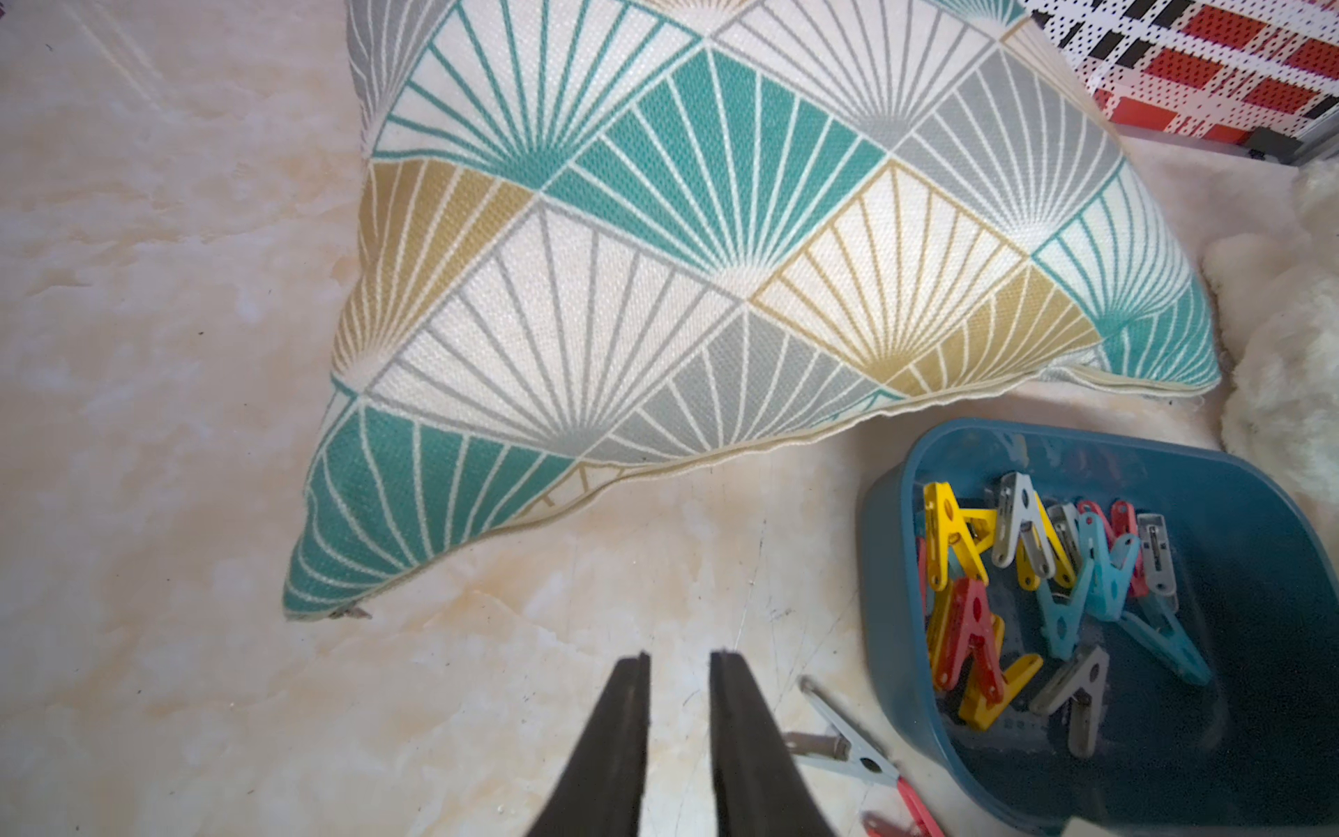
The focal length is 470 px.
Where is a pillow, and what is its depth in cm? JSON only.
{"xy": [722, 228], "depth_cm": 15.5}
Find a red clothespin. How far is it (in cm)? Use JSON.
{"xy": [969, 637], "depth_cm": 24.9}
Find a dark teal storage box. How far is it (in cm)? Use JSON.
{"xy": [1220, 757], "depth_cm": 26.4}
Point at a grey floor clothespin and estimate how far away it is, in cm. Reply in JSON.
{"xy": [1076, 684], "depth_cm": 26.0}
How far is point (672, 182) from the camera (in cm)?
15.1
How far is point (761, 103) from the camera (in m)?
0.158
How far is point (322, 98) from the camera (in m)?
0.328
